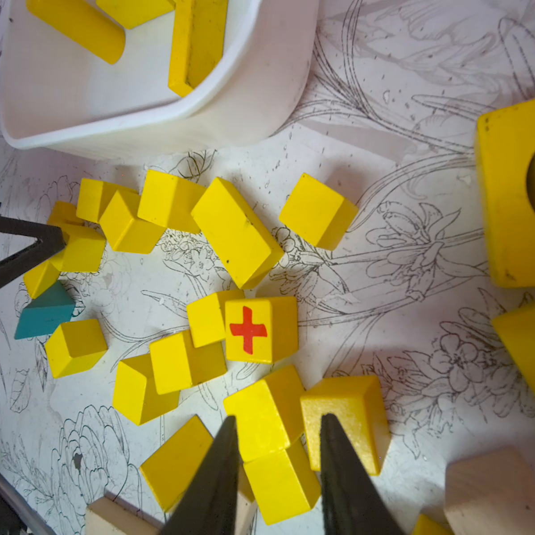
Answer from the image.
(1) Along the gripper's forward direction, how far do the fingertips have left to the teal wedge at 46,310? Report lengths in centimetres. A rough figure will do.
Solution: 15 centimetres or so.
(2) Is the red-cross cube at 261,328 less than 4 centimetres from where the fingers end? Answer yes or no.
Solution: No.
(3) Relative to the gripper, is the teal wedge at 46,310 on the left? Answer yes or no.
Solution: Yes.
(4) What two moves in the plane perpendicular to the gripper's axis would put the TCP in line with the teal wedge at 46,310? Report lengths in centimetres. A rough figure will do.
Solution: It's 20 centimetres left and 6 centimetres down in the gripper's frame.
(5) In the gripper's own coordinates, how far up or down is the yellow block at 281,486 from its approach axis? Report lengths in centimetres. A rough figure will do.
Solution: Go 8 centimetres down.
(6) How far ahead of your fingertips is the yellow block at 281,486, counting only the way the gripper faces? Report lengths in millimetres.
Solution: The yellow block at 281,486: 27 millimetres.
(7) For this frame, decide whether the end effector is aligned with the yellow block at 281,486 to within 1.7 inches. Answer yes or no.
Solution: No.
